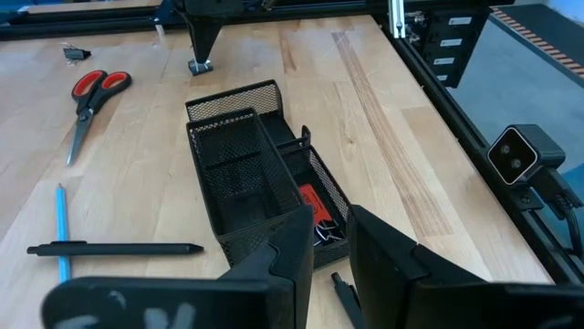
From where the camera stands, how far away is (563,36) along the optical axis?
83.91 inches

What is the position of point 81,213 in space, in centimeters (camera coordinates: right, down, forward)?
(-20.7, 4.4, 28.4)

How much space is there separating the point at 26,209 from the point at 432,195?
0.402m

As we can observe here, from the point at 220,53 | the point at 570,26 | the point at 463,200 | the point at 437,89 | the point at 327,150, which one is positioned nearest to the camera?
the point at 463,200

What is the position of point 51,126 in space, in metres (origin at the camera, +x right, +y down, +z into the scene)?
(-0.312, -0.053, 0.375)

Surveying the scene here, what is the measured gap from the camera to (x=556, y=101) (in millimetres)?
1609

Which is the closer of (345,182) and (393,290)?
(393,290)

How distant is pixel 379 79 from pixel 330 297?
1.042ft

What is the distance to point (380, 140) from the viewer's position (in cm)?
34.4

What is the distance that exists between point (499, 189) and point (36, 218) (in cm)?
45.1

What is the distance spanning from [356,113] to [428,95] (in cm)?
11.9

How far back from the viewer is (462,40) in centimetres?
62.6

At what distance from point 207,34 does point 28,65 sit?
0.324m

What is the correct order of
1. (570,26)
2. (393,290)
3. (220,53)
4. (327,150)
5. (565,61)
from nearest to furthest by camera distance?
(393,290) → (327,150) → (220,53) → (565,61) → (570,26)

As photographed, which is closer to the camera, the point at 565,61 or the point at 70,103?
the point at 70,103

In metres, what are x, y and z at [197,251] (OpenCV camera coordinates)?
(-0.084, 0.073, 0.255)

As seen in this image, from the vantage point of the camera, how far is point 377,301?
0.237 ft

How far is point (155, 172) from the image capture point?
0.318 metres

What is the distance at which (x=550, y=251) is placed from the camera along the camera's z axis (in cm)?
24.5

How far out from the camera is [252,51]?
1.618 ft

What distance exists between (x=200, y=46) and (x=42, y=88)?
0.815 ft

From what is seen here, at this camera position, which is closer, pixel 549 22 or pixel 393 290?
pixel 393 290

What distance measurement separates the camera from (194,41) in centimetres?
40.7
